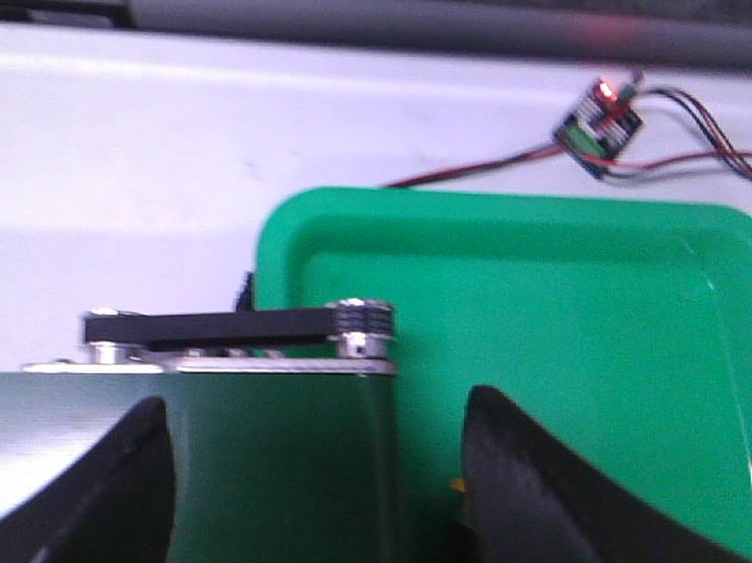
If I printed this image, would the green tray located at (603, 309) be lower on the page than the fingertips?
no
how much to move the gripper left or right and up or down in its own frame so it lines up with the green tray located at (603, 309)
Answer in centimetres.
14.0 cm to the right; 7.0 cm down
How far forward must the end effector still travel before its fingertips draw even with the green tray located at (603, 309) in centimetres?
20.9 cm
